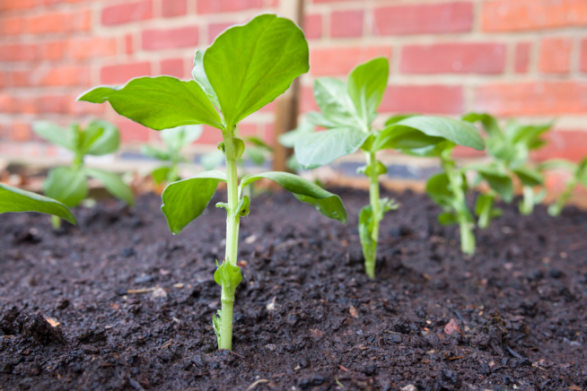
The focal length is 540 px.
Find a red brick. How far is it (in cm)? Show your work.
Position in the image: (453, 58)
Opposite edges: (401, 59), (504, 57)
Apparent size = sqrt((504 - 401)^2 + (59 - 57)^2) = 103 px
Actual size: about 21.5 cm
Depth = focal length * actual size / apparent size = 540 * 21.5 / 103 = 112.7 cm
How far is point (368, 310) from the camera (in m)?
0.56
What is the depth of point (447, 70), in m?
1.14
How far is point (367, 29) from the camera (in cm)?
120.2
